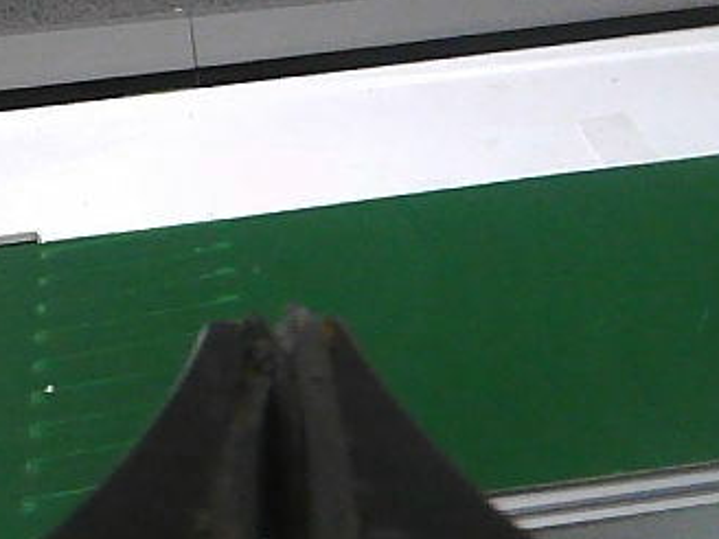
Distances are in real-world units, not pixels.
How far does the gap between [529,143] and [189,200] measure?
0.19m

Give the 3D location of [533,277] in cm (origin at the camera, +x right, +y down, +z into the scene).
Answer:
(6.9, 0.2, 43.8)

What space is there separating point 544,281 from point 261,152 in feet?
0.73

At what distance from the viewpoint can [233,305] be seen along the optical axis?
43.0cm

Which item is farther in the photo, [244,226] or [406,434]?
[244,226]

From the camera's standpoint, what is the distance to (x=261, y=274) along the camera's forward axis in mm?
442

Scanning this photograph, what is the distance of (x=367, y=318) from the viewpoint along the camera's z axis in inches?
16.69

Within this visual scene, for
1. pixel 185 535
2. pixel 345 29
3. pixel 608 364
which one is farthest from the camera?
pixel 345 29

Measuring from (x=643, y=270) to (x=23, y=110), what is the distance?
38.2 cm

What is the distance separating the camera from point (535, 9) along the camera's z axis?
0.66 meters

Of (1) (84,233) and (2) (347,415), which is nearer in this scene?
(2) (347,415)

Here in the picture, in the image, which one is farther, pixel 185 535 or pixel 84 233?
pixel 84 233

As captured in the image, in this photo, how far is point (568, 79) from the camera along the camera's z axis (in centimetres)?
65.3

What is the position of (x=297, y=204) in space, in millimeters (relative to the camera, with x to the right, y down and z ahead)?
(-33, -34, 572)

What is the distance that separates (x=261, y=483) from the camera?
0.328ft

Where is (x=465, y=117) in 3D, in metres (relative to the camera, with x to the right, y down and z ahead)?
(0.062, -0.089, 0.628)

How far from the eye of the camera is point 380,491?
0.270ft

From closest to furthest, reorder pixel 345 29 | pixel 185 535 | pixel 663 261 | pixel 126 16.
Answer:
pixel 185 535 < pixel 663 261 < pixel 126 16 < pixel 345 29

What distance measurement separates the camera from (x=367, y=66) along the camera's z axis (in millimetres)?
667

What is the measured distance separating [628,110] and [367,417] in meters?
0.57

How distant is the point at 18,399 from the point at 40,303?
0.05 m

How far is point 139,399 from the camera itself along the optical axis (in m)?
0.40

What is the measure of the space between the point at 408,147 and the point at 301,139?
2.43 inches
